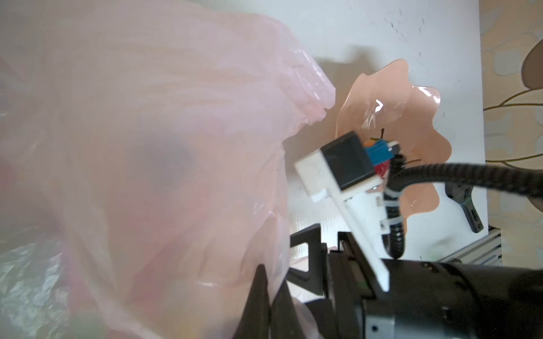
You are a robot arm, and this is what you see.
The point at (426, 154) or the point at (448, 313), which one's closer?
The point at (448, 313)
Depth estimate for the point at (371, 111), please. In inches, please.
13.2 inches
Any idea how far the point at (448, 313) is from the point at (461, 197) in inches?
19.1 inches
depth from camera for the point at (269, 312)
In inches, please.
2.9 inches
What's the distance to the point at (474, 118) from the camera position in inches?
18.9 inches
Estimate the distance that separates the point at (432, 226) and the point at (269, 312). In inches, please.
20.1 inches
